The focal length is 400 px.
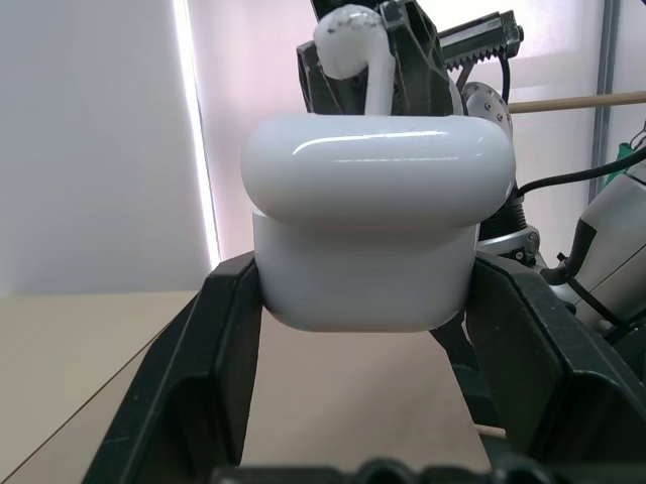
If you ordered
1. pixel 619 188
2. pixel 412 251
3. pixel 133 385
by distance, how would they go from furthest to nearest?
pixel 619 188, pixel 412 251, pixel 133 385

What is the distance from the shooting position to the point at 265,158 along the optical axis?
0.068 metres

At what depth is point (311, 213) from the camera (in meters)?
0.069

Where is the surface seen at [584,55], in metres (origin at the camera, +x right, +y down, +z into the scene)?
(0.610, -0.441, 0.915)

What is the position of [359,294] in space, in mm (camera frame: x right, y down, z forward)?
(8, 11, 87)

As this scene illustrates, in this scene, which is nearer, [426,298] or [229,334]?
[229,334]

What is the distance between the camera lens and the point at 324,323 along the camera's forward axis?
0.089 metres

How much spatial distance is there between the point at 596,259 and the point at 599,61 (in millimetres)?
913

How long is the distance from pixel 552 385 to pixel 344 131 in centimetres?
5.3

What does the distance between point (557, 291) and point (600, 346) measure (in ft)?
0.851

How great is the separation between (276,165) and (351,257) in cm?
2.7

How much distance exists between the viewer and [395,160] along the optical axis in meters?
0.066

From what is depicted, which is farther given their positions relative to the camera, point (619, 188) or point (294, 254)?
point (619, 188)

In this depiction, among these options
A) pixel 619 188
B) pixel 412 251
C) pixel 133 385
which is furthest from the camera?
pixel 619 188

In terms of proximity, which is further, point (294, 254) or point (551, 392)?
point (294, 254)

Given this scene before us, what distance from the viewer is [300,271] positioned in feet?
0.279

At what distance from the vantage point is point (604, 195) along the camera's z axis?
26.8cm

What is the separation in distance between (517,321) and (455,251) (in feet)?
0.062

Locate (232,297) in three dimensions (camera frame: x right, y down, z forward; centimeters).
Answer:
(-1.7, 1.0, 7.3)

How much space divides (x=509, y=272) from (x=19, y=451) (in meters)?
0.435

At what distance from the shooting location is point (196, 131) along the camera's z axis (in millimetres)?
902

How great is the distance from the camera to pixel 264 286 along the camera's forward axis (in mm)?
90

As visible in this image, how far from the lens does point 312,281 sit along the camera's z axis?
0.086 meters
